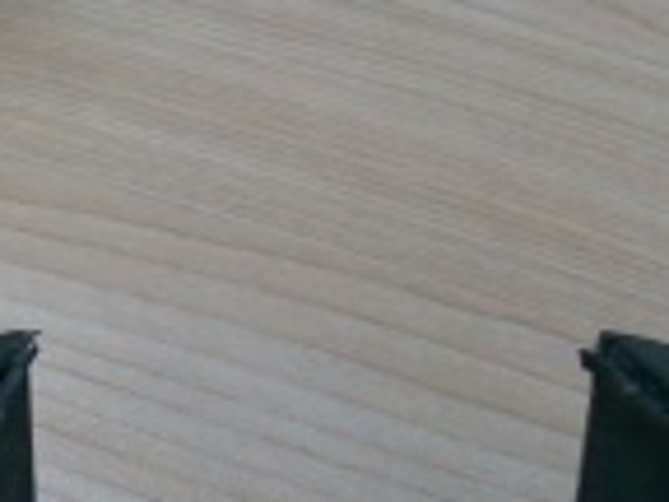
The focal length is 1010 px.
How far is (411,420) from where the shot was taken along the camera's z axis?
0.548ft

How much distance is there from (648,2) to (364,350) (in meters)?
0.120

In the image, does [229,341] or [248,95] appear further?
[248,95]

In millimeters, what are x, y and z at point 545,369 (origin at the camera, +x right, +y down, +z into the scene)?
(35, 20, 176)

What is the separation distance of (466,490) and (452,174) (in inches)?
2.74

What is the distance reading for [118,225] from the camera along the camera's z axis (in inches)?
7.53

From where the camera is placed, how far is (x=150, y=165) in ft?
0.664

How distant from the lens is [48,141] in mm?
206

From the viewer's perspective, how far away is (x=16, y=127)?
0.682ft

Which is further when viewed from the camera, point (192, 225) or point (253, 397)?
point (192, 225)

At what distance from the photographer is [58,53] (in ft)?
0.734

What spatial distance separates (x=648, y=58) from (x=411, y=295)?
0.086m

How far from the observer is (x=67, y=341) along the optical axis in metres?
0.173

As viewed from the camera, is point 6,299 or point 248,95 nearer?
point 6,299

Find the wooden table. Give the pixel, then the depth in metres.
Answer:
(541, 81), 0.224 metres

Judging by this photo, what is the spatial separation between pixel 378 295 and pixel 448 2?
8.8cm

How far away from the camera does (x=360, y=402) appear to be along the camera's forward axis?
0.169 metres

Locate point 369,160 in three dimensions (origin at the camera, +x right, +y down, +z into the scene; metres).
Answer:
(0.006, -0.018, 0.206)
